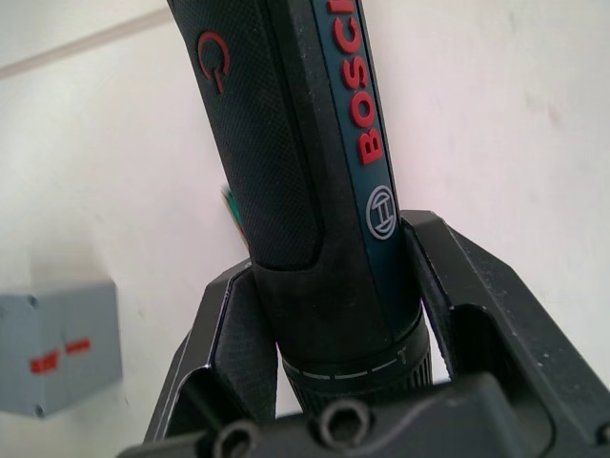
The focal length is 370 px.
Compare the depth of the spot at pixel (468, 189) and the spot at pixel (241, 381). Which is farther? spot at pixel (468, 189)
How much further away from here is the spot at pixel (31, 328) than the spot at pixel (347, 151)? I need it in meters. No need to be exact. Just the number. 0.13
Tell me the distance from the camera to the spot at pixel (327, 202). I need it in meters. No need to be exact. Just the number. 0.07
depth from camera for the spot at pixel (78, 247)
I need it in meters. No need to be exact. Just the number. 0.24
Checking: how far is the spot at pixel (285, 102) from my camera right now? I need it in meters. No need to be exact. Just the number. 0.06
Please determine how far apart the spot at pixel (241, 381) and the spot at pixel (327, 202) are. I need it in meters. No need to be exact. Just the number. 0.04
